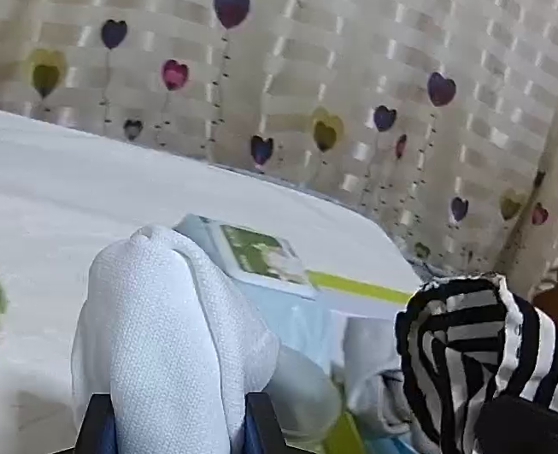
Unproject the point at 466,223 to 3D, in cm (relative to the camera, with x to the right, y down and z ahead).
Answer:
(40.0, -1.3, 106.8)

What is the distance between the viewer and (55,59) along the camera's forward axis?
68.4 centimetres

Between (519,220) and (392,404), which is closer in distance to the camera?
(392,404)

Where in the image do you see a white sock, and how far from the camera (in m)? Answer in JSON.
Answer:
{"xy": [169, 366], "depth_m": 0.102}

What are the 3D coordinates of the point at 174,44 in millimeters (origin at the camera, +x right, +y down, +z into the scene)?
(-151, -282, 767)

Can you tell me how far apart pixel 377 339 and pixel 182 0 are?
62.5 centimetres

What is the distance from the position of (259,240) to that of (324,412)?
16.1 cm

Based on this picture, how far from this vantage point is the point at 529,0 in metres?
0.86

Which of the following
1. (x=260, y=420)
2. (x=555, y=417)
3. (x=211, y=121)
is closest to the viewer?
(x=260, y=420)

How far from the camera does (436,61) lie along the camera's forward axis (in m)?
0.93

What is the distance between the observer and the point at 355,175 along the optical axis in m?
0.95

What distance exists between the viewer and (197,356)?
103 millimetres

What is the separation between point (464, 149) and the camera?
0.99 meters

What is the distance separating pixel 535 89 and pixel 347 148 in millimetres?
428

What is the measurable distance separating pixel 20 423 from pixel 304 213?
46.8 centimetres

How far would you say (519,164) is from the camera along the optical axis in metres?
1.03

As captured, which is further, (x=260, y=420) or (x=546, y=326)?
(x=546, y=326)

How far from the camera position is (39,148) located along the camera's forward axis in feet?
1.76
